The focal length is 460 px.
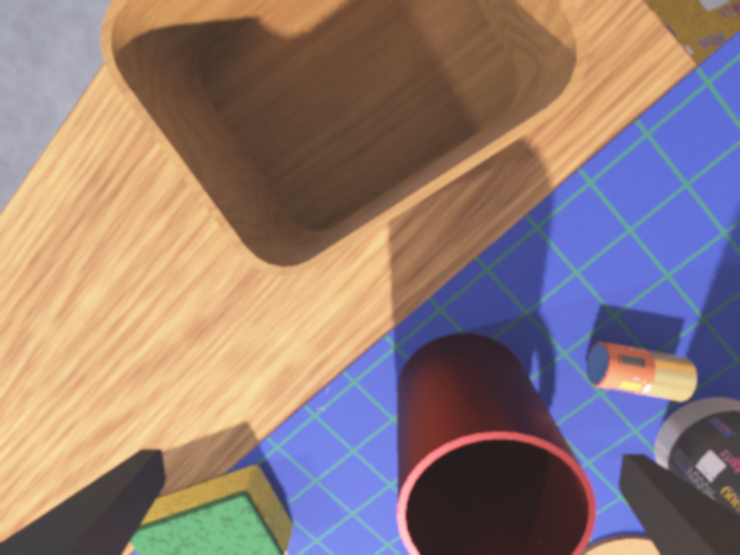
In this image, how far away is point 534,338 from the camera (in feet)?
0.919

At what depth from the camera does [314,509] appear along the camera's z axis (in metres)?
0.324

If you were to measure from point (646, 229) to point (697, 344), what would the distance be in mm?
81

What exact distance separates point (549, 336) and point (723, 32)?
656 millimetres

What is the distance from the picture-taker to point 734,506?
0.228 m

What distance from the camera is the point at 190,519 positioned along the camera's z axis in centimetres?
29.3

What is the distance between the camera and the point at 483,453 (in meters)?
0.292

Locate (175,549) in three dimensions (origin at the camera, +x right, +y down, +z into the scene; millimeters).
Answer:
(-128, 180, 301)

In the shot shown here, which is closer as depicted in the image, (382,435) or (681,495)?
(681,495)

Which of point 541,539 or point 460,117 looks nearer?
point 541,539

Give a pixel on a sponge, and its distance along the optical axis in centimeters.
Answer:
(217,519), 29.2 centimeters

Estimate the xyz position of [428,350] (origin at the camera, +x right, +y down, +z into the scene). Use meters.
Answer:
(0.035, 0.044, 0.274)

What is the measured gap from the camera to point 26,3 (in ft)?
3.457

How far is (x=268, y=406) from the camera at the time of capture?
0.305m

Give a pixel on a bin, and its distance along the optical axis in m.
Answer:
[336,104], 0.248 m

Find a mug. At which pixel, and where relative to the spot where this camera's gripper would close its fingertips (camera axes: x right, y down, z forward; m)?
(484, 476), offset (0.065, 0.080, 0.178)

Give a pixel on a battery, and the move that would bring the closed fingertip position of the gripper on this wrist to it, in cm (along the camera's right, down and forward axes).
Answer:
[640, 372], offset (14.8, 1.4, 16.1)

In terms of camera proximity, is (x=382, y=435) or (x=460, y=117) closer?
(x=460, y=117)

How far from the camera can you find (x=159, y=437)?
1.038 feet

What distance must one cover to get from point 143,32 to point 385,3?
118 mm

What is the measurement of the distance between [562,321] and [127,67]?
257 mm
